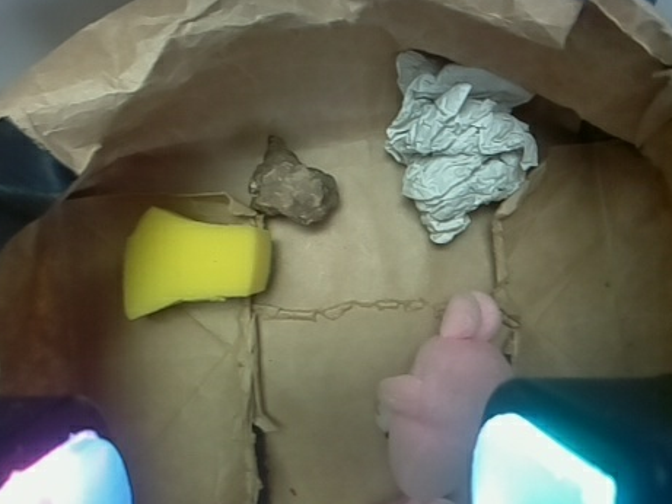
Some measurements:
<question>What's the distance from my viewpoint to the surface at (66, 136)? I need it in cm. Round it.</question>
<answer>12 cm</answer>
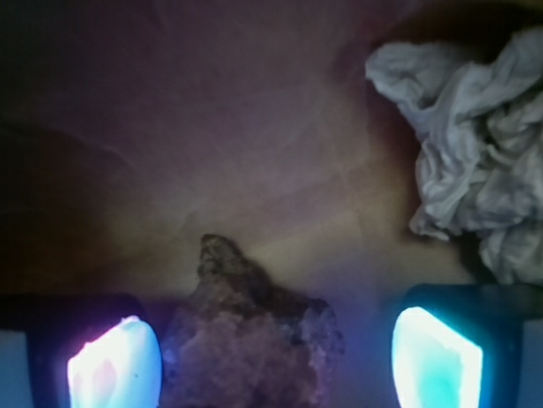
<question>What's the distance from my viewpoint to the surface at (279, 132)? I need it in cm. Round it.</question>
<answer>7 cm</answer>
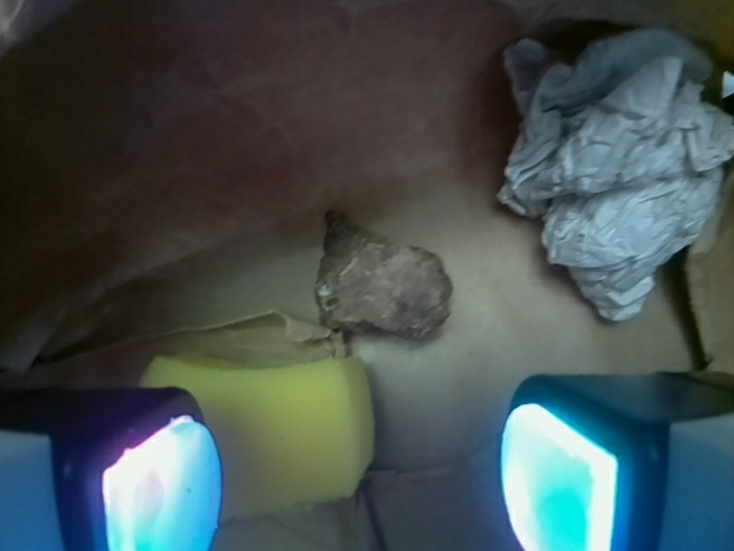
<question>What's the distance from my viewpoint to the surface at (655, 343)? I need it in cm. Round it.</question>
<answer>11 cm</answer>
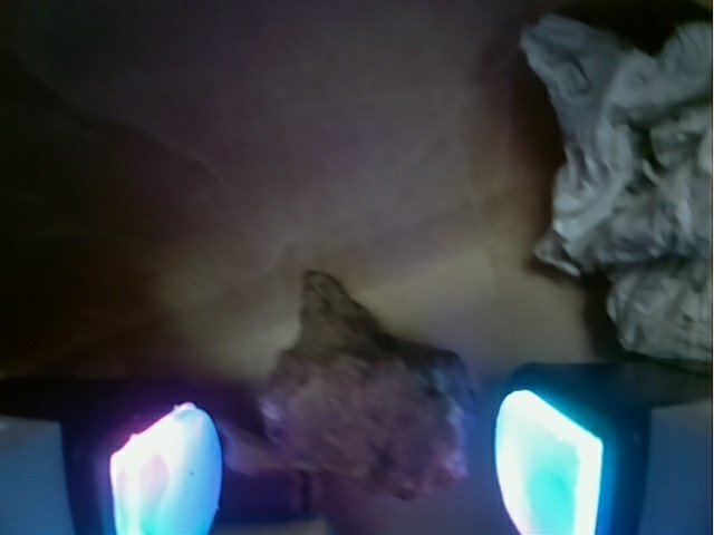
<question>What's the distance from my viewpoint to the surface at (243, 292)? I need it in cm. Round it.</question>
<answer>8 cm</answer>
